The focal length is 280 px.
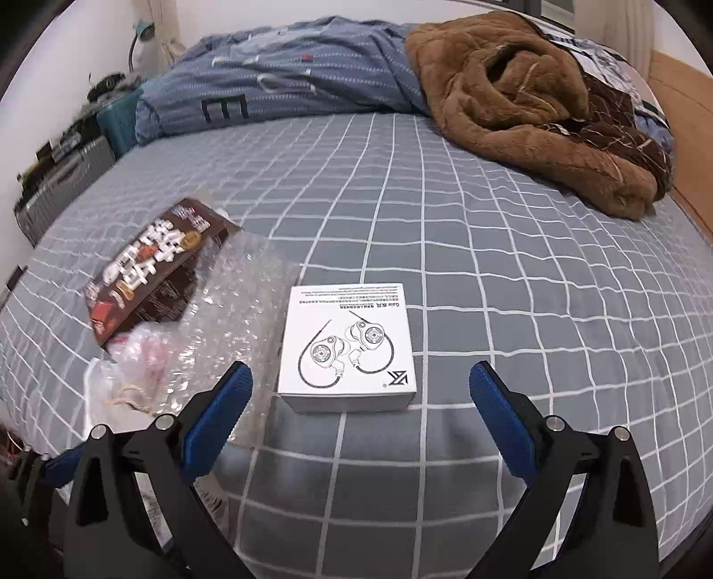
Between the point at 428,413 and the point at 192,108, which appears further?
the point at 192,108

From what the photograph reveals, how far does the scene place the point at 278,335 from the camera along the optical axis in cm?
16.5

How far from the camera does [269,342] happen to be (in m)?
0.16

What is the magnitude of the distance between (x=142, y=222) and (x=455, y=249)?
0.43 m

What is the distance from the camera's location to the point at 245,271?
0.537 feet

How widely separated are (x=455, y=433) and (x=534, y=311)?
0.12 m

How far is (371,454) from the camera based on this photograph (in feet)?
0.45

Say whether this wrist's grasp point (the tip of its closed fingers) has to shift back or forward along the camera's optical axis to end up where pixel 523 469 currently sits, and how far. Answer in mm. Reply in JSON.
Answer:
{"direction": "back", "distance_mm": 71}

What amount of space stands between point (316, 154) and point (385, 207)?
0.22 meters

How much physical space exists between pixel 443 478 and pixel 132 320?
23.9cm

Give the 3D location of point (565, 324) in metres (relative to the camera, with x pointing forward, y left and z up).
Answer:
(0.189, -0.175, -0.029)

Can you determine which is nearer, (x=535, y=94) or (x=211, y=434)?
(x=211, y=434)

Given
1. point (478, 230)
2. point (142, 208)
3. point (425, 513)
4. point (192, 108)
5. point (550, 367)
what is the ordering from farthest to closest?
point (192, 108), point (142, 208), point (478, 230), point (550, 367), point (425, 513)

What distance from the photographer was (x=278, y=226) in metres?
0.27

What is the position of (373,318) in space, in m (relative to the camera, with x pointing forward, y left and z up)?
(0.153, -0.006, -0.016)

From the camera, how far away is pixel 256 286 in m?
0.17

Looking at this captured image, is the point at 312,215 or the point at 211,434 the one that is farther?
the point at 312,215

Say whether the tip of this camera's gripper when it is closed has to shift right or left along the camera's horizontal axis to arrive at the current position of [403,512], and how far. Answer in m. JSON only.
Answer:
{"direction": "right", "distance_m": 0.021}

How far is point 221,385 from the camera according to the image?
8.9 centimetres

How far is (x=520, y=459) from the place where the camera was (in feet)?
0.20

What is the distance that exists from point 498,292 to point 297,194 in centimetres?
25.6

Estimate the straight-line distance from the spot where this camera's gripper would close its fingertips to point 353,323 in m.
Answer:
0.03

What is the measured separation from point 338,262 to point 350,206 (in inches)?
3.65

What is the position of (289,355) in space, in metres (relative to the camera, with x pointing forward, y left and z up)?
(0.139, 0.039, -0.034)

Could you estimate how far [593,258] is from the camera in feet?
0.78

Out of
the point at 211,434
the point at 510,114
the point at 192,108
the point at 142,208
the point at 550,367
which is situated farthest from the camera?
the point at 192,108

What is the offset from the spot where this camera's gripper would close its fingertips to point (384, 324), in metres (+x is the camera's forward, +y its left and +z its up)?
(0.022, -0.011, 0.018)
